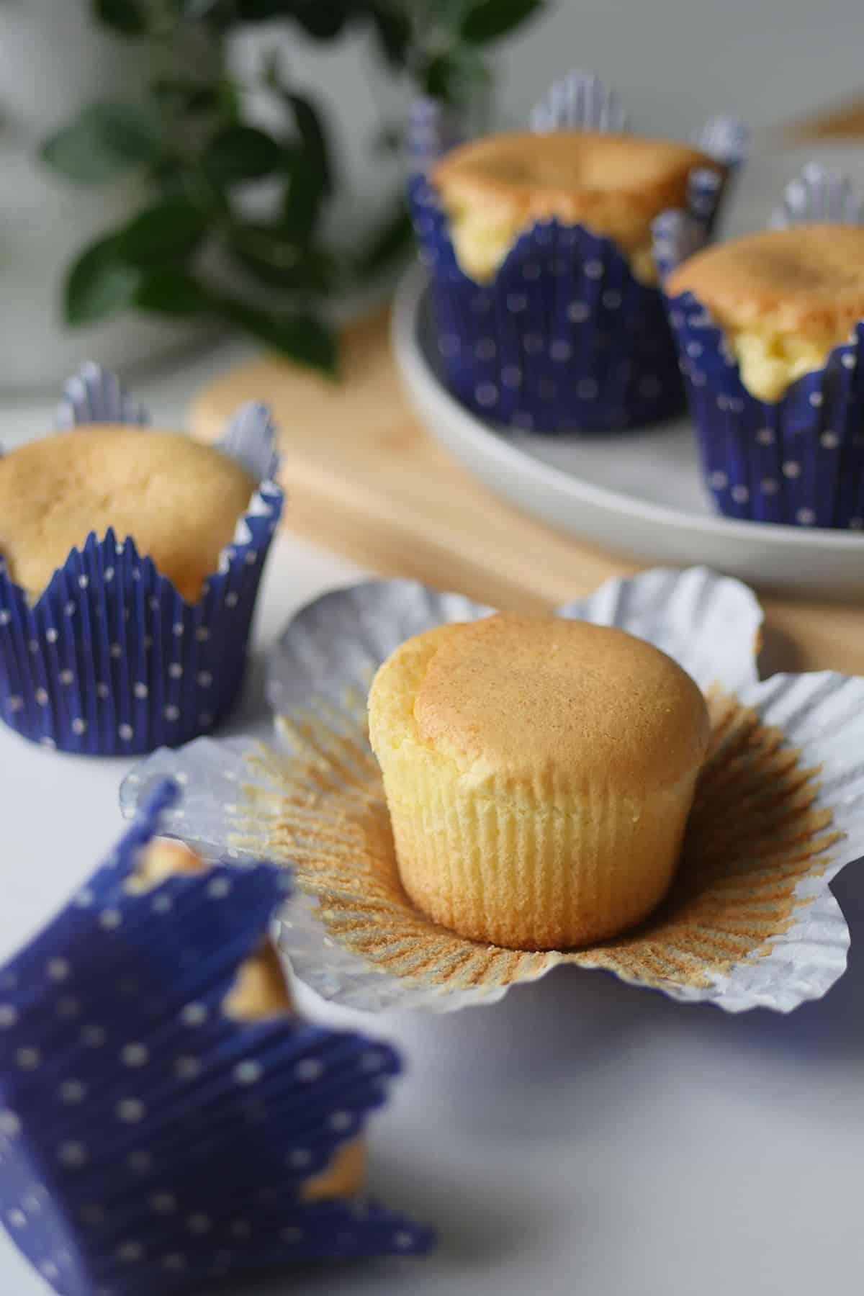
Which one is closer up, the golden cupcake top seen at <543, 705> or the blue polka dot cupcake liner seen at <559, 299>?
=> the golden cupcake top
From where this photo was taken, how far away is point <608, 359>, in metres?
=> 0.553 metres
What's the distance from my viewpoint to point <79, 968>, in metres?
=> 0.343 metres
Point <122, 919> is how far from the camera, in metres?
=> 0.346 metres
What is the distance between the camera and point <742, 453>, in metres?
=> 0.502 metres
